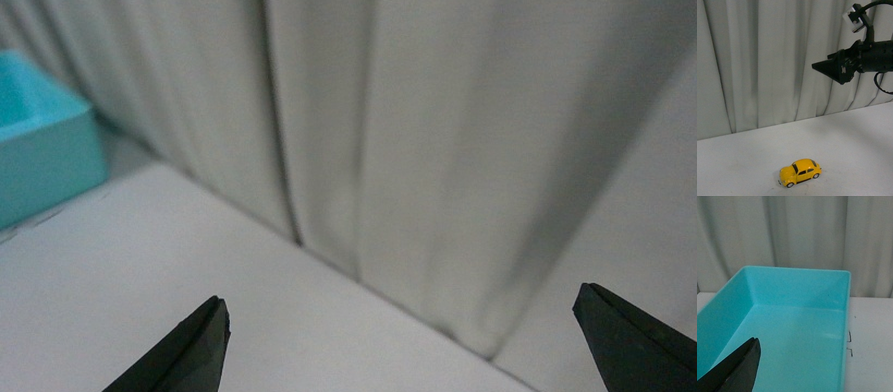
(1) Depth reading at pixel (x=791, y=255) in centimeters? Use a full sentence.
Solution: Measured from the camera, pixel (x=791, y=255) is 54.6 cm away.
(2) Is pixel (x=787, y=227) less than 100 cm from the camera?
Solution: Yes
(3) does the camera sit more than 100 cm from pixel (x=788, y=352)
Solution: No
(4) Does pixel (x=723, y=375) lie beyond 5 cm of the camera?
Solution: Yes
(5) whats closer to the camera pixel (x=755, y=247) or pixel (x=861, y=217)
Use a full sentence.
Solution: Of pixel (x=755, y=247) and pixel (x=861, y=217), the one in front from the camera's view is pixel (x=861, y=217).
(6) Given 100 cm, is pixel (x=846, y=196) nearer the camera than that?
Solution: Yes
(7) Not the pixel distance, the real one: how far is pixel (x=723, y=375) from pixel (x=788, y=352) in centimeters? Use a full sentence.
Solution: Taking depth into account, pixel (x=723, y=375) and pixel (x=788, y=352) are 37.5 cm apart.
